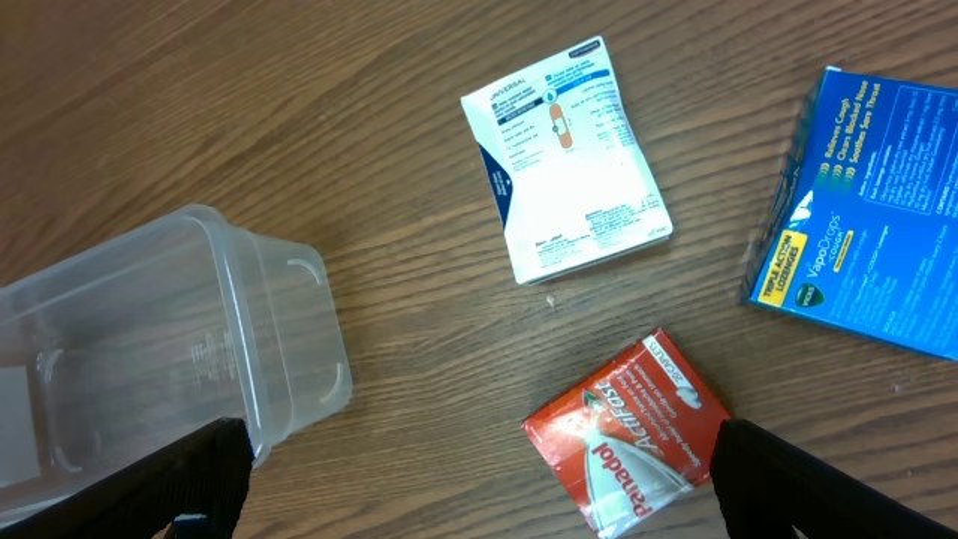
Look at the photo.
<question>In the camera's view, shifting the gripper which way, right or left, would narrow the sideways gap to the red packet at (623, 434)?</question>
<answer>right</answer>
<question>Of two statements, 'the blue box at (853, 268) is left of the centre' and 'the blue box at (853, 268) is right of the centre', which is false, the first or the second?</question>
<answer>the first</answer>
